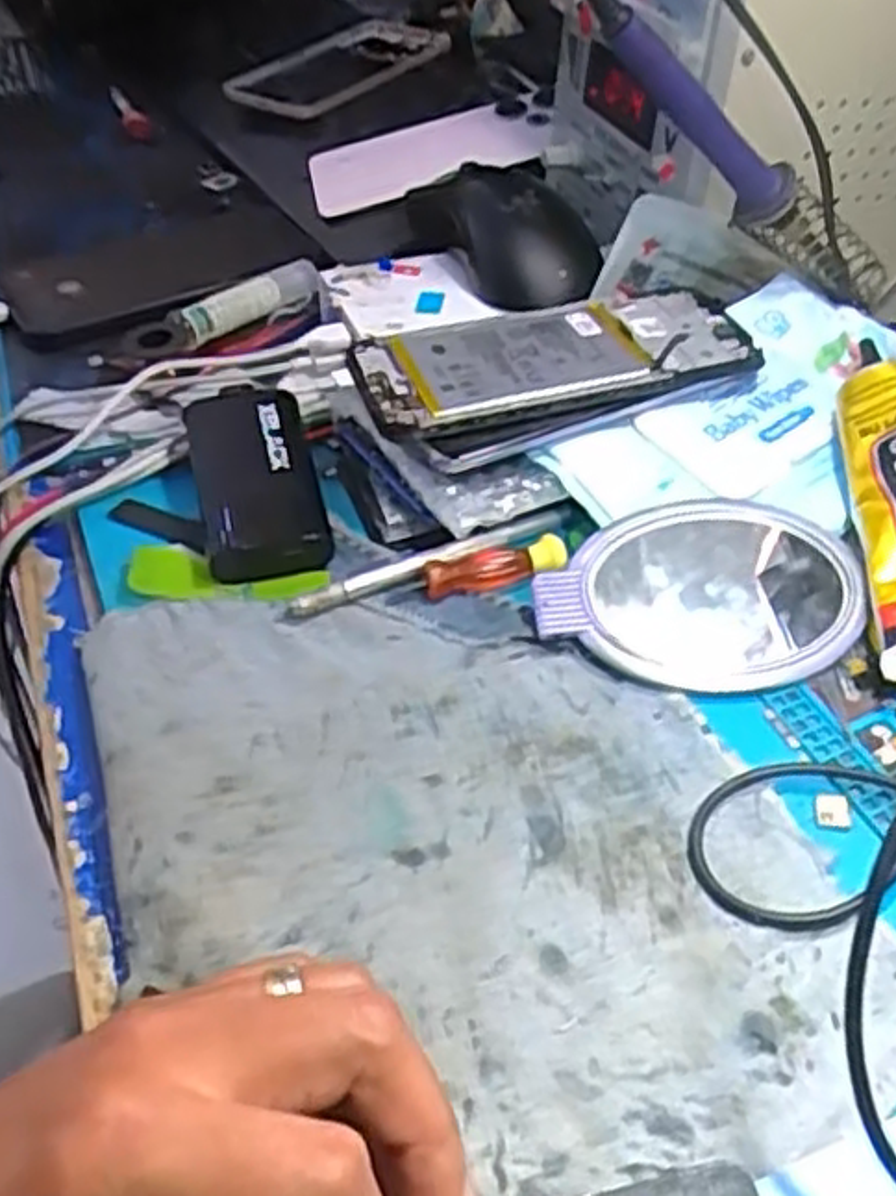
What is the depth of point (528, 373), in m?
0.461
